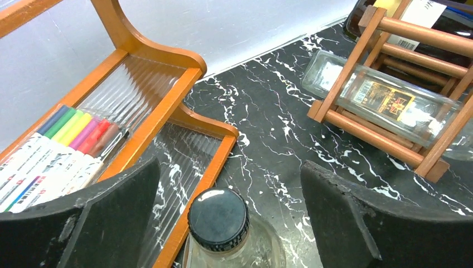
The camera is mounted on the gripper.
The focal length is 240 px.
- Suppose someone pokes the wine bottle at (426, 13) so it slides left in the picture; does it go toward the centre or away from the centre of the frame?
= toward the centre
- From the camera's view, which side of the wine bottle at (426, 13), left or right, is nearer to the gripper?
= left
